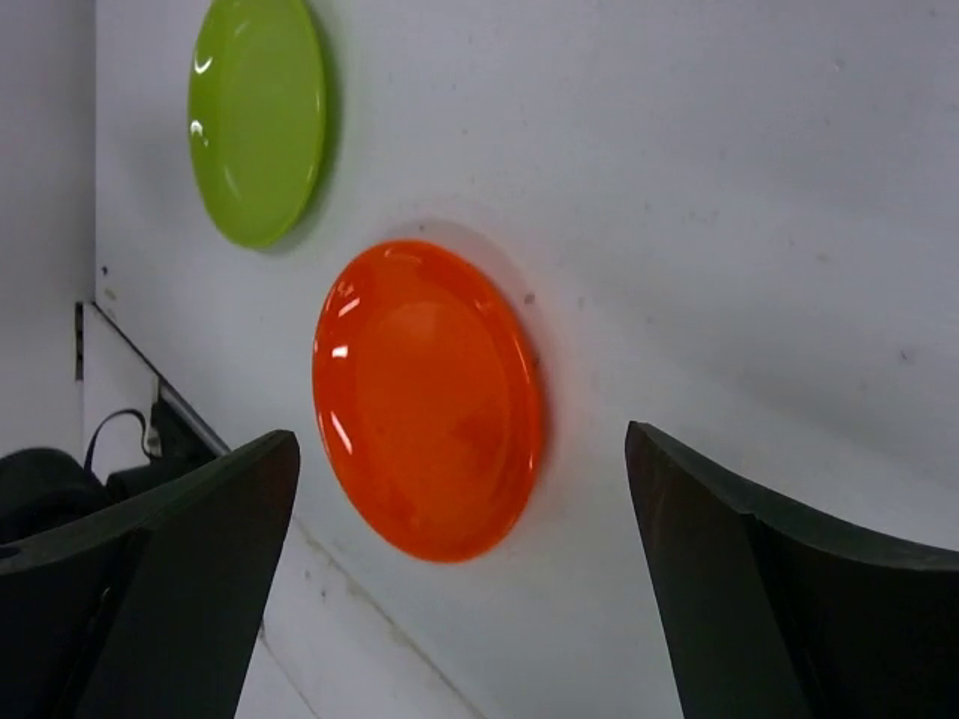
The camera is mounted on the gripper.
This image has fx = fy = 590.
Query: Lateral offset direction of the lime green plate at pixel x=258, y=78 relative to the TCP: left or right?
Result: left
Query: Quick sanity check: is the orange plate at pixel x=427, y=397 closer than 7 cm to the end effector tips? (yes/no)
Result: no
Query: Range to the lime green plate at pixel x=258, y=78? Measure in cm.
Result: 34.1 cm
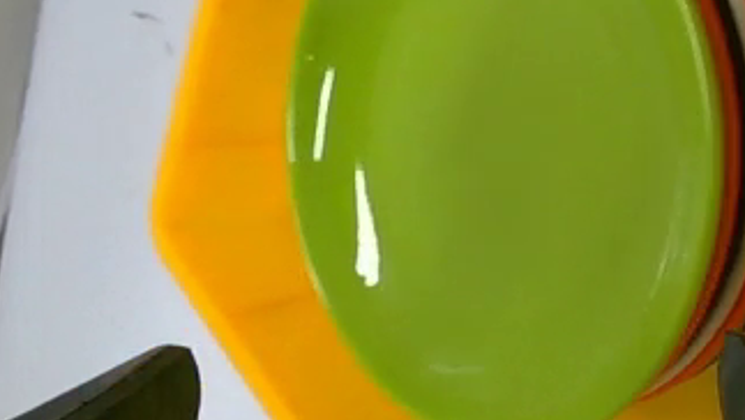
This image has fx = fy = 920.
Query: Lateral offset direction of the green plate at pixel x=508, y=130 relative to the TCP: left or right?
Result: right
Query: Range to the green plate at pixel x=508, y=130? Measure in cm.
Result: 22.4 cm
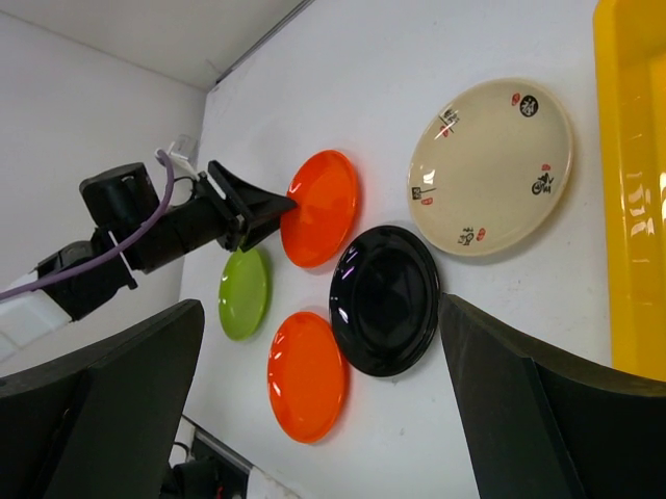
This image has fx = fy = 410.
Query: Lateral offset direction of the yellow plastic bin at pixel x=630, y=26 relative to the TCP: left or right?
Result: right
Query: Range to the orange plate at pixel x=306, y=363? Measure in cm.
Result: 49.8 cm
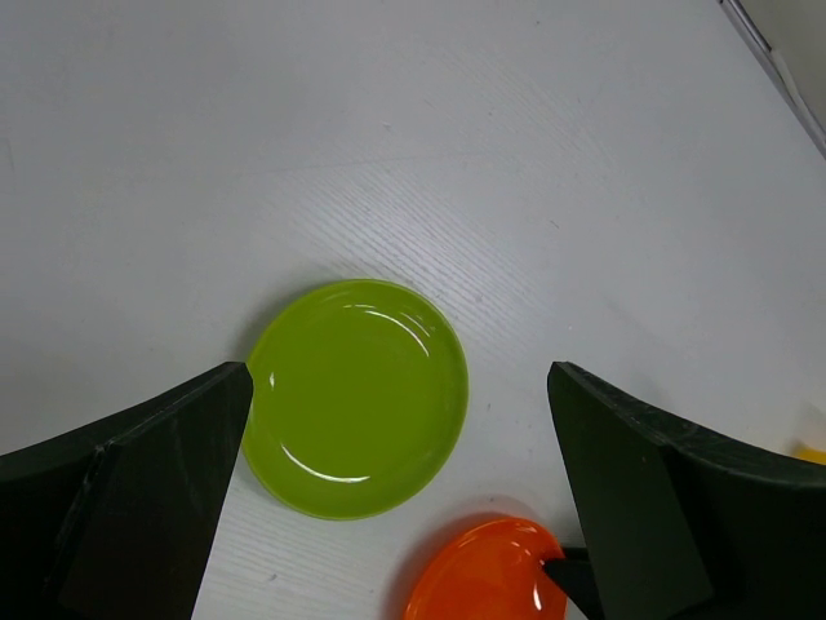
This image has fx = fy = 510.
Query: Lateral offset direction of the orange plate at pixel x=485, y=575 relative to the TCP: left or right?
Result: right
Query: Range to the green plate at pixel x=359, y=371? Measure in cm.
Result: 31.9 cm
